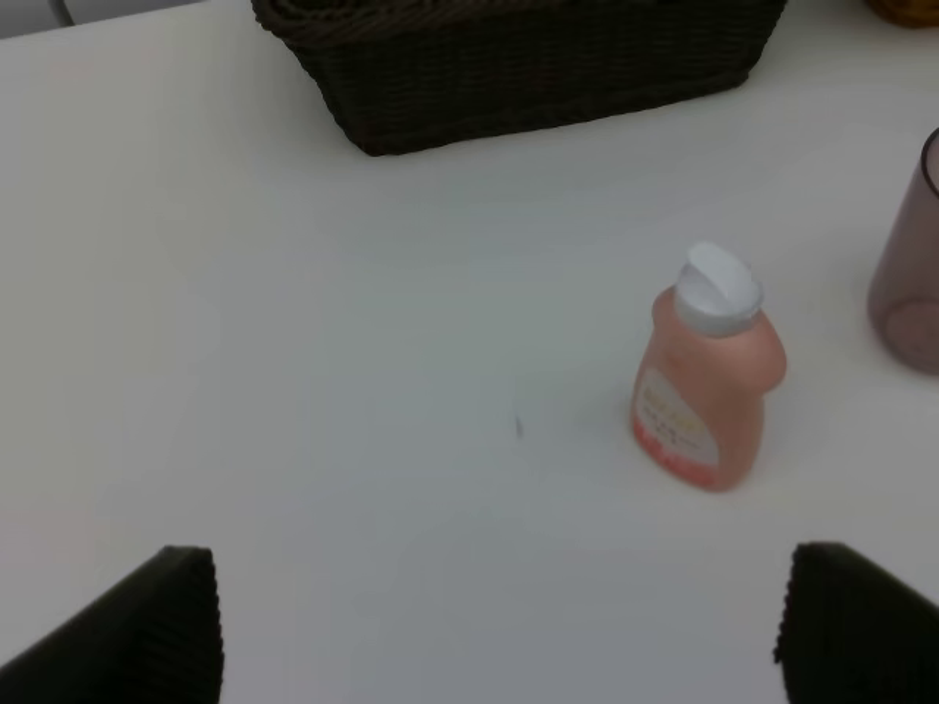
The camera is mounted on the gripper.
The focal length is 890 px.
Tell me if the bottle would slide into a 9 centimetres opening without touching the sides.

Yes.

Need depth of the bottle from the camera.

31.9 centimetres.

